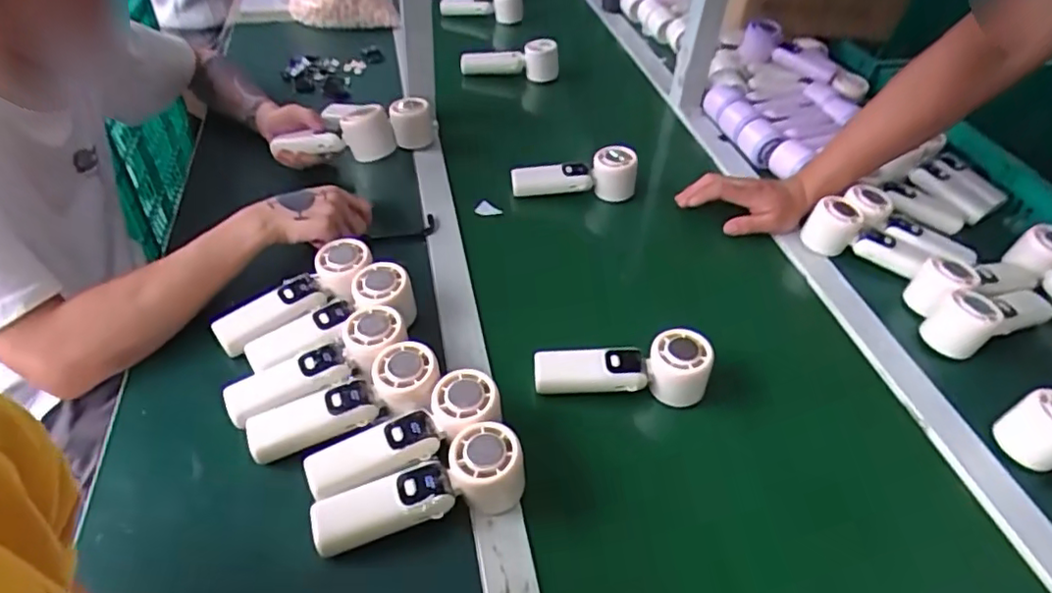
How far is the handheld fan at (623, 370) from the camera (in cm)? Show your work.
Edge pixels: (533, 366), (713, 366)
True size ≈ 17.1 cm
Size in pixels = 713 - 533 = 180 px
Focal length ≈ 620 px
Distance from the camera = focal length · true size / size in pixels = 620 · 17.1 / 180 = 58.9 cm
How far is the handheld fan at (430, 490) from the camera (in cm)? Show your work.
Edge pixels: (309, 514), (523, 460)
True size ≈ 17.6 cm
Size in pixels = √((523 - 309)² + (514 - 460)²) = 221 px
Distance from the camera = focal length · true size / size in pixels = 620 · 17.6 / 221 = 49.4 cm
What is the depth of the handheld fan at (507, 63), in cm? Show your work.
Edge pixels: (460, 60), (558, 60)
True size ≈ 18.1 cm
Size in pixels = 558 - 460 = 98 px
Distance from the camera = focal length · true size / size in pixels = 620 · 18.1 / 98 = 114.5 cm
